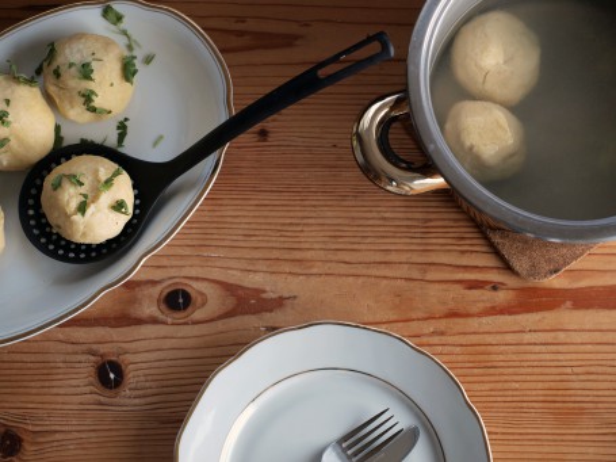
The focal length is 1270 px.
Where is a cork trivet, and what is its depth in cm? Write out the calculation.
Position in the image: (535, 254)
Edges: (492, 244), (577, 260)
Size in pixels = √((577 - 492)² + (260 - 244)²) = 86 px
Real size ≈ 6.8 cm
Depth = focal length · real size / size in pixels = 1270 · 6.8 / 86 = 100.4 cm
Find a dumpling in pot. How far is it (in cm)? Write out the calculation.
Position in the image: (496, 58)
Edges: (474, 19), (519, 100)
Size in pixels = √((519 - 474)² + (100 - 19)²) = 93 px
Real size ≈ 6.9 cm
Depth = focal length · real size / size in pixels = 1270 · 6.9 / 93 = 94.2 cm
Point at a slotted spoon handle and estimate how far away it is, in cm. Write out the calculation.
Position in the image: (278, 103)
Edges: (161, 171), (386, 38)
Size in pixels = √((386 - 161)² + (171 - 38)²) = 261 px
Real size ≈ 19.1 cm
Depth = focal length · real size / size in pixels = 1270 · 19.1 / 261 = 92.9 cm
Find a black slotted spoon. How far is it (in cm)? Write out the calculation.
Position in the image: (176, 165)
Edges: (27, 236), (390, 44)
Size in pixels = √((390 - 27)² + (236 - 44)²) = 411 px
Real size ≈ 32.2 cm
Depth = focal length · real size / size in pixels = 1270 · 32.2 / 411 = 99.5 cm
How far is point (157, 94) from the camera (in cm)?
103.2
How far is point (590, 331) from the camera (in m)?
1.007
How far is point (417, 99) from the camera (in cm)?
87.6
